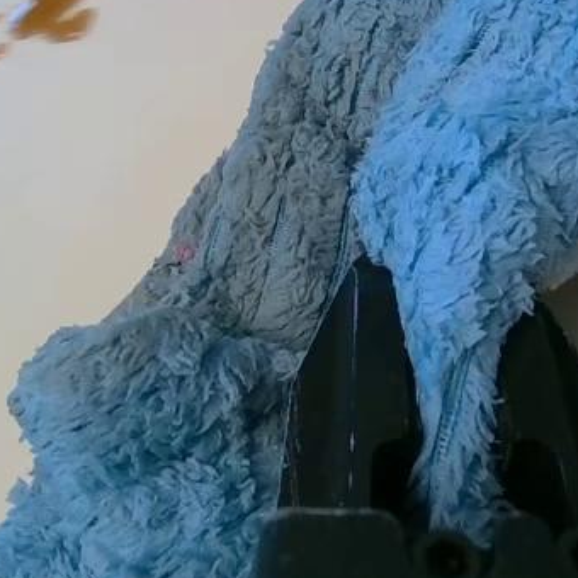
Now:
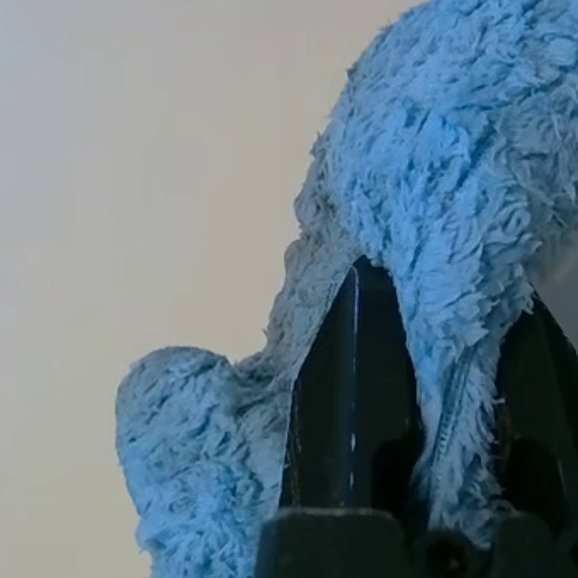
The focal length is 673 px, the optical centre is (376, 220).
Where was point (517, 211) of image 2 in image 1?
moved
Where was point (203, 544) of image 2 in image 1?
moved
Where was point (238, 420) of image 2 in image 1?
moved
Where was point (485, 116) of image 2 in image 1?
moved
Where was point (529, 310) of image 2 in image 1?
on the gripper
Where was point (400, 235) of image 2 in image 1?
moved
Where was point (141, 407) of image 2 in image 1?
moved
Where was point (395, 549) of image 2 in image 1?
on the gripper
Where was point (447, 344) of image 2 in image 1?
moved
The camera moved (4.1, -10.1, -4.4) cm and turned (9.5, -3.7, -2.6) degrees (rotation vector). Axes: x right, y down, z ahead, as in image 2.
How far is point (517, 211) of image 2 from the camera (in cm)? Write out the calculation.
Match in image 1: it moved, so can't triangulate
Depth ≈ 8.9 cm
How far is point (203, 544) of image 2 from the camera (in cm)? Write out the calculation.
Match in image 1: it moved, so can't triangulate
Depth ≈ 9.9 cm
